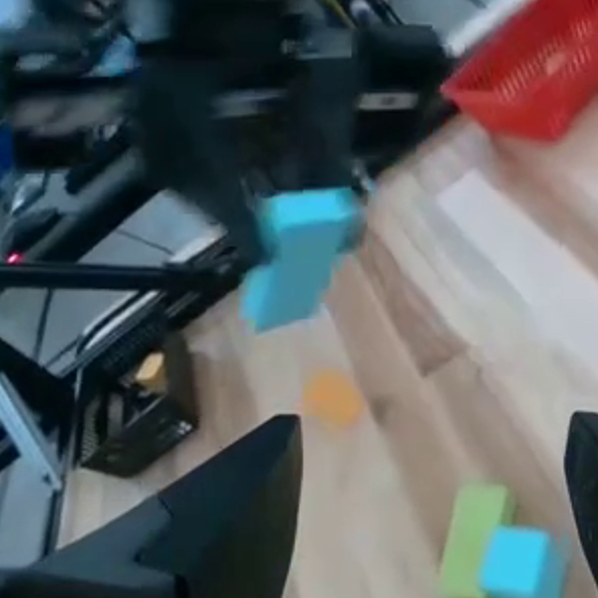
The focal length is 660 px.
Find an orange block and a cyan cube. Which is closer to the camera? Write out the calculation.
Orange block: pixel (334, 401), depth ≈ 49.0 cm
Cyan cube: pixel (522, 570), depth ≈ 29.9 cm
Comparison: 29.9 < 49.0
Closer to the camera: cyan cube
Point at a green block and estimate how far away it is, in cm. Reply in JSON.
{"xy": [481, 506], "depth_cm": 34.9}
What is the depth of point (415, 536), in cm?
38.0
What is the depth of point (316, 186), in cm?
25.9
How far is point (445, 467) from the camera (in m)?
0.400
